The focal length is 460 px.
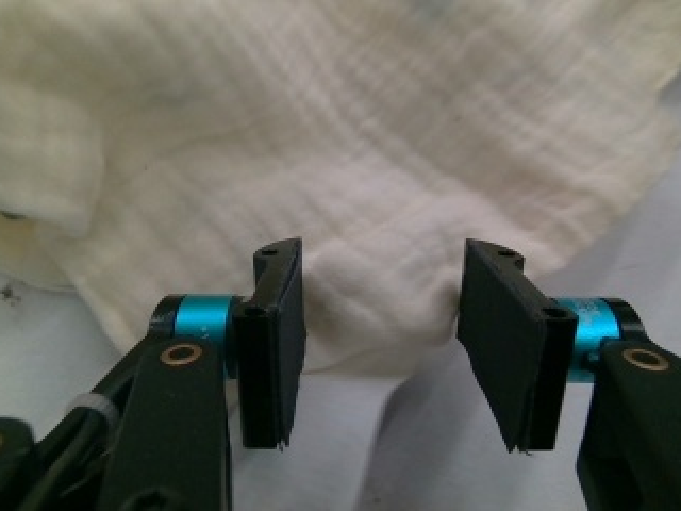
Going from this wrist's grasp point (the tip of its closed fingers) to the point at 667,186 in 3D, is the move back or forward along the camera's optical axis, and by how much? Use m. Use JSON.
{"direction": "forward", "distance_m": 0.044}

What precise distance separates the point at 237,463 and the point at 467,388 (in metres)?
0.059

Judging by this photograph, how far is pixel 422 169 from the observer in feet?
0.454

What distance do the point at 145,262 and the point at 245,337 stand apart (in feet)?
0.151

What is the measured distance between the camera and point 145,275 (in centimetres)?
10.5

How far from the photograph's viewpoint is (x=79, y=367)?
4.42 inches

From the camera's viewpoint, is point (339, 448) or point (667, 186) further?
point (667, 186)

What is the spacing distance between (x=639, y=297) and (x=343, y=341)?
0.094 meters

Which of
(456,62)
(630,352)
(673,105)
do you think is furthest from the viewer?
(673,105)

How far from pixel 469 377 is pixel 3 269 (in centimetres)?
11.6

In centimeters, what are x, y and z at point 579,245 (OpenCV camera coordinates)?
(6.7, -0.3, 12.9)

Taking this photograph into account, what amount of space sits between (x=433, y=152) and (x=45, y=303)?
0.112 meters

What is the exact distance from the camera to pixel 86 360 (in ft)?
0.367

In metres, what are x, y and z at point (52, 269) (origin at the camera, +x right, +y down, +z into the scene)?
(-0.063, 0.003, 0.101)

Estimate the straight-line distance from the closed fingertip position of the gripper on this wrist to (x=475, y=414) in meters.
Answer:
0.041

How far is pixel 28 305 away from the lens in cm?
11.6

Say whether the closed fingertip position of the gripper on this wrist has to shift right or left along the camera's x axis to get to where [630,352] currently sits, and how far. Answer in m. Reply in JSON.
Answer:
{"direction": "right", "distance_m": 0.034}

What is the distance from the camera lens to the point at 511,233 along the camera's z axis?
4.95 inches

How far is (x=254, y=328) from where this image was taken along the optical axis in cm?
7.3

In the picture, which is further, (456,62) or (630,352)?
(456,62)

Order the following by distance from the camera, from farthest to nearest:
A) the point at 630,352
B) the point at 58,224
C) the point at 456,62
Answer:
the point at 456,62, the point at 58,224, the point at 630,352

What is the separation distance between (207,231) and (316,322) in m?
0.036

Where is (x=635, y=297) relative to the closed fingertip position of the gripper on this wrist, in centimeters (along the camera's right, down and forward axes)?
(7.8, 0.5, 2.3)

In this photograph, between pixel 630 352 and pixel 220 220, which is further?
pixel 220 220

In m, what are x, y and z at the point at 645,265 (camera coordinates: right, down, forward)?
(0.094, 0.003, 0.142)

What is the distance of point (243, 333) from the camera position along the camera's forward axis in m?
0.073

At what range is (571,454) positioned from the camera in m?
0.113
